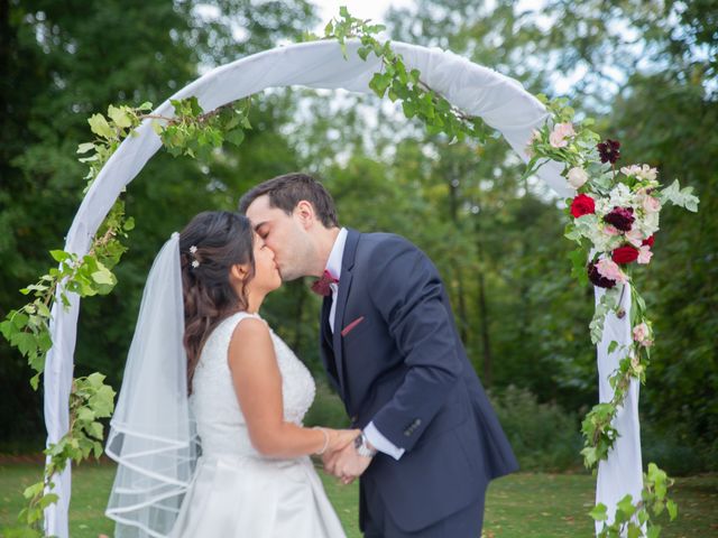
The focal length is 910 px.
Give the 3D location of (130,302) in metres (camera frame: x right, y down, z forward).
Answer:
(-2.94, 0.43, 11.73)

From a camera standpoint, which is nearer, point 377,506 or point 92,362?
point 377,506

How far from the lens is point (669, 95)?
890 cm

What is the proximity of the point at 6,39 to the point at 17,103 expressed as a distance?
92 cm

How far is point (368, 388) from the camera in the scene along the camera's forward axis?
3441 millimetres

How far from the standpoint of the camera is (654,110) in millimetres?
9422

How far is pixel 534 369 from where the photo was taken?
19594mm

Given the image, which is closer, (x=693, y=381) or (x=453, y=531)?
(x=453, y=531)

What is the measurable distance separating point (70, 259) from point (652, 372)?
27.2 feet

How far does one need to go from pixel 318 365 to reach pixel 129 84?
838 centimetres

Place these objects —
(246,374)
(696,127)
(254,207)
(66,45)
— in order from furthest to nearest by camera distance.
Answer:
(66,45) → (696,127) → (254,207) → (246,374)

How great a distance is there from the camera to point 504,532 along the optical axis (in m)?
7.25

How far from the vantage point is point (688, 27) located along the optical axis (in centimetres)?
884

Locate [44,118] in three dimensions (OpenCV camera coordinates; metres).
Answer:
(-4.25, -2.04, 12.31)

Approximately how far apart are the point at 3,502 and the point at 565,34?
778 cm

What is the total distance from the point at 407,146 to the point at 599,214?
55.5ft

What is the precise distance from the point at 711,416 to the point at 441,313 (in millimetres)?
8008

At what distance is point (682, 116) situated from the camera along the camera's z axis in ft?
30.4

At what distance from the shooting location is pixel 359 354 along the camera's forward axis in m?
3.40

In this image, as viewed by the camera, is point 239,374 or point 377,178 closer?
point 239,374

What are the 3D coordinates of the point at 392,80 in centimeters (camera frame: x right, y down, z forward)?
(14, -80, 383)

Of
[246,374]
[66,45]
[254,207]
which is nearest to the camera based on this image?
[246,374]

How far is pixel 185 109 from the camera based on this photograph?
12.0 feet
